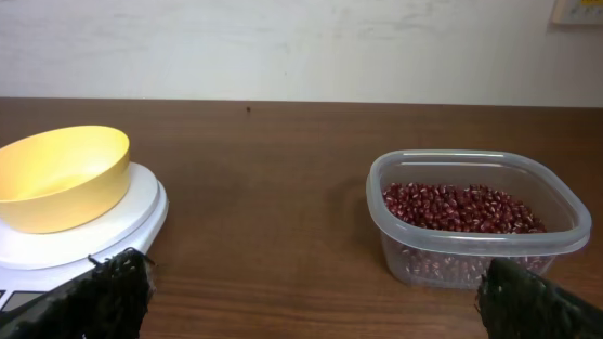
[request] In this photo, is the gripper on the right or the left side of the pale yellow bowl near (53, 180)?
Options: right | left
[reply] right
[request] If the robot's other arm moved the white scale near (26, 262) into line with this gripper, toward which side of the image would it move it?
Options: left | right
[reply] right
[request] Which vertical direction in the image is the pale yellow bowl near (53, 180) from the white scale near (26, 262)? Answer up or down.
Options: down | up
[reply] up
